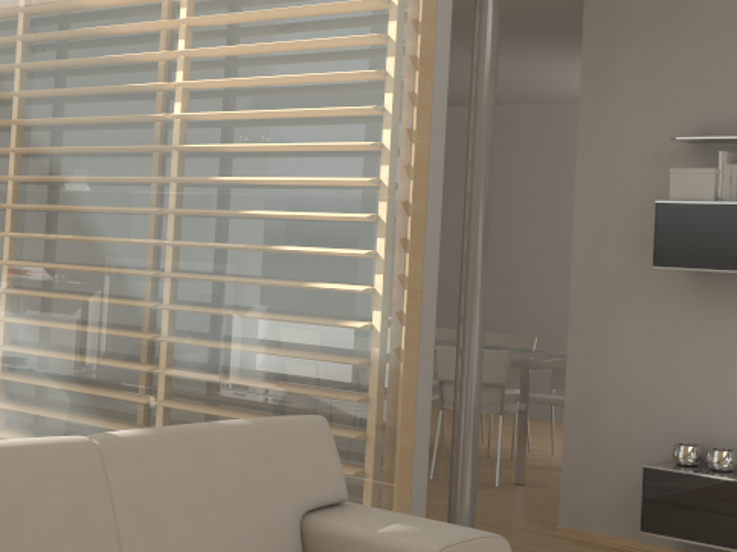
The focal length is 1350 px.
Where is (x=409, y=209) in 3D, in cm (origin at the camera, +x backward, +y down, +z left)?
(-574, -28, -18)

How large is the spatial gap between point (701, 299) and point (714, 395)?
0.45 metres

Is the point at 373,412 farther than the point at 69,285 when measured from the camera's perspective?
Yes

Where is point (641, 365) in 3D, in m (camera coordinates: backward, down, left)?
(-6.45, 0.43, -1.31)

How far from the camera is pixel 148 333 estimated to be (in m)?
4.77

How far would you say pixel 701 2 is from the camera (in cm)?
626

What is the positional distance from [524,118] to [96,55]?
7.47m

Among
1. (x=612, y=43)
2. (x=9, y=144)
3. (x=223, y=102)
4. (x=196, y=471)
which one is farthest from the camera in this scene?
(x=612, y=43)

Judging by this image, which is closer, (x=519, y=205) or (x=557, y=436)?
(x=557, y=436)

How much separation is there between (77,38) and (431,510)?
3684 millimetres

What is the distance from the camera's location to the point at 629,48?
6.53 m

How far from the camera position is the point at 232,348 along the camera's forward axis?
16.6ft

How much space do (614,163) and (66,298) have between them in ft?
10.1

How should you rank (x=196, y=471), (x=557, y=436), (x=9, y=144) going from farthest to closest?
(x=557, y=436)
(x=9, y=144)
(x=196, y=471)

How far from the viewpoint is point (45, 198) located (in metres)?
4.44

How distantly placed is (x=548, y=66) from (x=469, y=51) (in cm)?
75

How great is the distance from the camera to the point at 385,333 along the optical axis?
18.6ft

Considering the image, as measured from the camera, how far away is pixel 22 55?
4343 mm

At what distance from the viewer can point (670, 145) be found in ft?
20.9

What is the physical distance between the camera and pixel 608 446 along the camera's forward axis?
6.57 m

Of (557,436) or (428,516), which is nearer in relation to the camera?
(428,516)

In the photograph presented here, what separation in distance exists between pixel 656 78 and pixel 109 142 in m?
2.94

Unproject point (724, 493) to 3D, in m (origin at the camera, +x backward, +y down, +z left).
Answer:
(-5.82, 0.95, -1.54)
